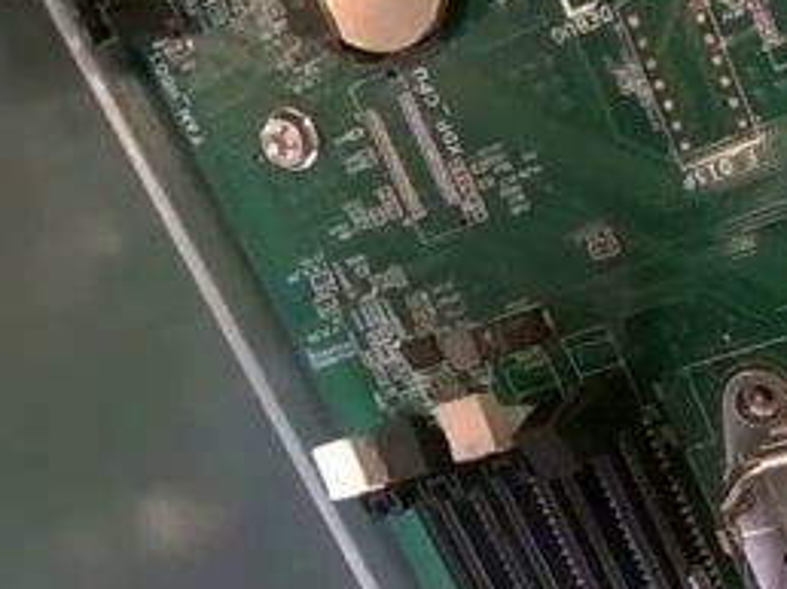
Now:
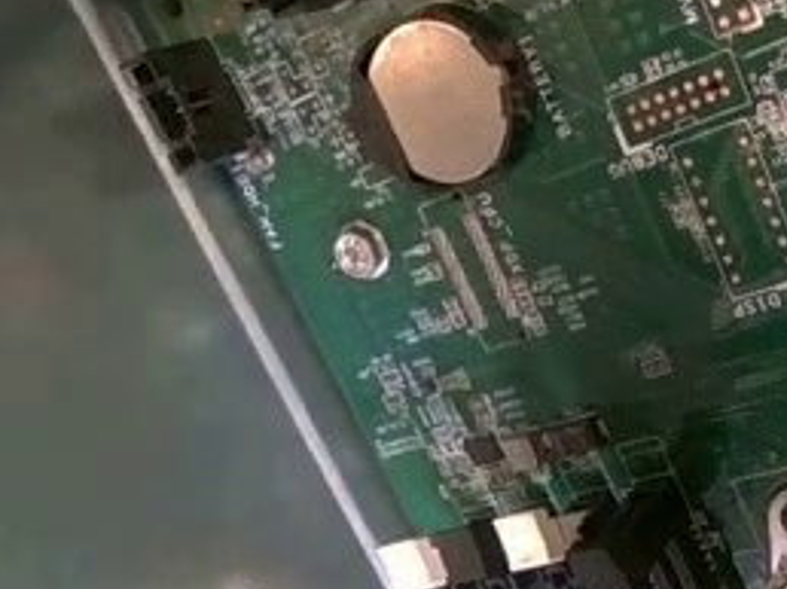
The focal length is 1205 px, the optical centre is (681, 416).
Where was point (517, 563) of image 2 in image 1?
[460, 452]
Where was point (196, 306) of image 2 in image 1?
[113, 210]
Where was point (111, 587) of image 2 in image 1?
[21, 477]
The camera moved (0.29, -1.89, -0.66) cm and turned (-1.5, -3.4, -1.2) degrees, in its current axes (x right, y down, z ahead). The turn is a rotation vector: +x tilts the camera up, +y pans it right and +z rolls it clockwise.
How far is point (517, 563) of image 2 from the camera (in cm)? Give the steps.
Same point in image 1: (460, 452)
Lens distortion: small
With the camera's turn undone = (460, 452) rotated by (1.5, 3.4, 1.2) degrees = (533, 416)
Shift in y = 416 - 563 = -147 px
Pixels from centre = 416 - 416 = 0 px
Depth = (focal length * move down - pixels from centre * move ahead) / shift = (1205 * (-1.89) - 0 * (-0.66)) / (-147) = (-2277.45 - 0) / (-147) = -2277.45 / (-147) = 15.5 cm
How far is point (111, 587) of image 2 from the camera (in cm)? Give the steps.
Same point in image 1: (21, 477)
Lens distortion: small
With the camera's turn undone = (21, 477) rotated by (1.5, 3.4, 1.2) degrees = (111, 431)
Shift in y = 431 - 587 = -156 px
Pixels from centre = 431 - 416 = 15 px
Depth = (focal length * move down - pixels from centre * move ahead) / shift = (1205 * (-1.89) - 15 * (-0.66)) / (-156) = (-2277.45 - (-9.9)) / (-156) = -2267.55 / (-156) = 14.5 cm
